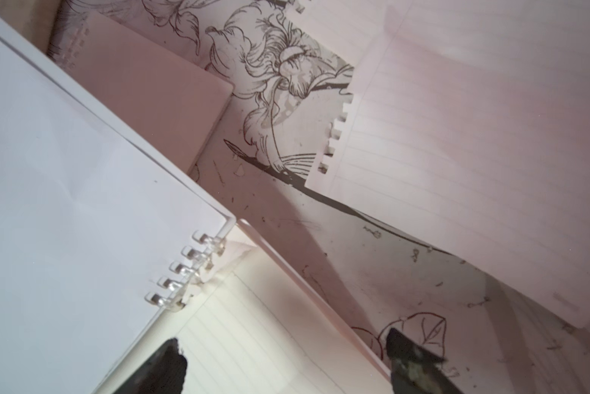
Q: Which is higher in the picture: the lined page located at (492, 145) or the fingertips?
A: the lined page located at (492, 145)
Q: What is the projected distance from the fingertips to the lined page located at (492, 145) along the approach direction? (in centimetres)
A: about 6.4 centimetres
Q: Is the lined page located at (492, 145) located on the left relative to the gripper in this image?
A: no
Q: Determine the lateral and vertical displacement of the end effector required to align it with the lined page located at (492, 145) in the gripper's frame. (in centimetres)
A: 10.1 centimetres to the right and 5.7 centimetres up
